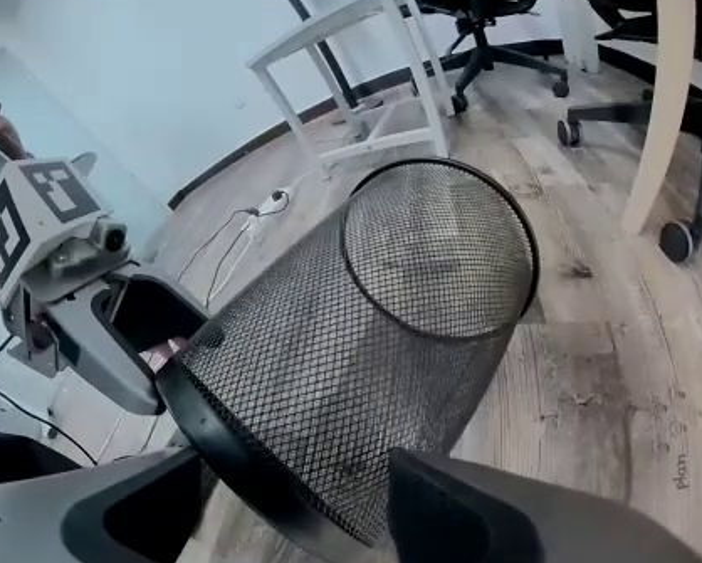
Input: Determine whether the spot at (141, 446) or the spot at (266, 148) is closer to the camera.
Output: spot at (141, 446)
Input: How much distance separates the camera from the spot at (246, 184)? (Unit: metres) Leave out the unit.
Output: 1.3
Input: What's the range from the camera to the spot at (116, 182)? (Unit: metres) Leave out the unit.
Output: 1.6
Input: What depth would a depth sensor at the camera report for the spot at (366, 172)? (Unit: metres) Leave out the unit.
Output: 0.8
Input: whats closer to the camera the spot at (66, 214) or the spot at (235, 155)
Output: spot at (66, 214)
Input: Say how far the spot at (366, 172) is from the spot at (141, 446). (Unit: metres) Leave out the unit.
Output: 1.0
